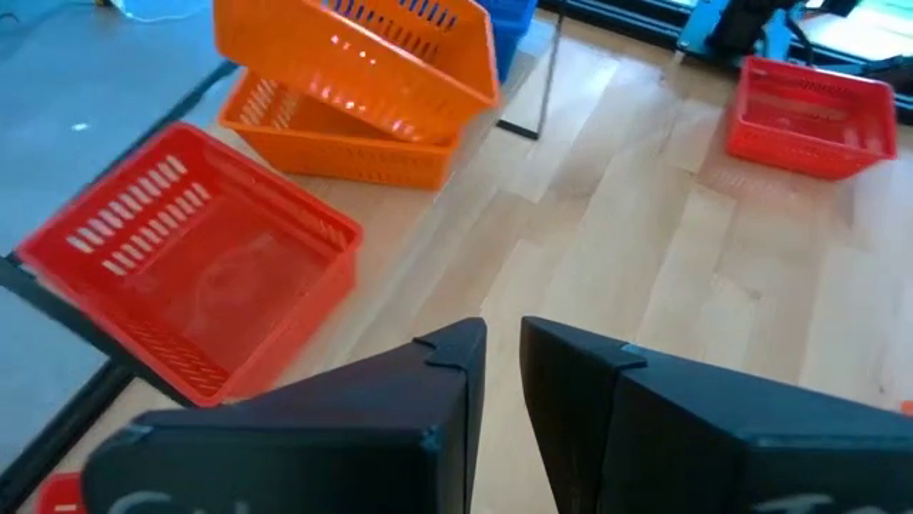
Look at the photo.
[request] On screen, is the blue basket at 508,30 positioned down or up compared with the orange basket at 308,140?
a: down
b: up
[reply] b
[request] Moving the orange basket at 308,140 horizontally to reach the blue basket at 508,30: right or left?
a: right
b: left
[reply] a
